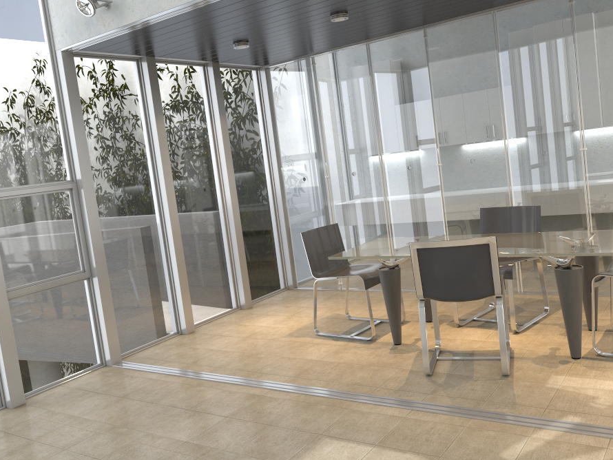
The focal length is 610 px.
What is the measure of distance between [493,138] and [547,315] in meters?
1.75

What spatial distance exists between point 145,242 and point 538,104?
384 centimetres

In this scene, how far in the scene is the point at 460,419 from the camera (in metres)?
3.45

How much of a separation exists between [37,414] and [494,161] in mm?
4496

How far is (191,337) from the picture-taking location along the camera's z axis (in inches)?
230

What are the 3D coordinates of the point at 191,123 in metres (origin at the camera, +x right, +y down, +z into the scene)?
(-1.19, -1.11, 6.30)

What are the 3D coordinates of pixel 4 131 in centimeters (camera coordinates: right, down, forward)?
(-232, -76, 463)

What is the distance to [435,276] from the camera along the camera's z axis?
4.02 metres

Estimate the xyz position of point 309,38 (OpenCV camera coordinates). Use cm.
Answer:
(3, -185, 588)

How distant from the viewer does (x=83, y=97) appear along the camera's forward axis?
5225 millimetres

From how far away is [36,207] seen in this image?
4824mm

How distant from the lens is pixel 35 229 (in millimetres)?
4811

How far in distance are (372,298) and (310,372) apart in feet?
7.10

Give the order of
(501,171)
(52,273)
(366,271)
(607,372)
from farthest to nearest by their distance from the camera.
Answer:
(501,171), (366,271), (52,273), (607,372)

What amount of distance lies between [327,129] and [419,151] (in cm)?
112

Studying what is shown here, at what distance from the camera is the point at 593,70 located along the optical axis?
528 cm

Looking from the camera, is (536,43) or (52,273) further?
(536,43)

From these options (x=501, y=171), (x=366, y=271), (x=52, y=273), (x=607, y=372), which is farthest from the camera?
(x=501, y=171)

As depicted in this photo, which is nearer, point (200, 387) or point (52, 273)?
point (200, 387)

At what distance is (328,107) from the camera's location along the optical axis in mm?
6775

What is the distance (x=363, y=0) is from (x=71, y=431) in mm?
3709

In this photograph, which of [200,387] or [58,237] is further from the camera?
[58,237]

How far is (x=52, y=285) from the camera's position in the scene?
4881 millimetres
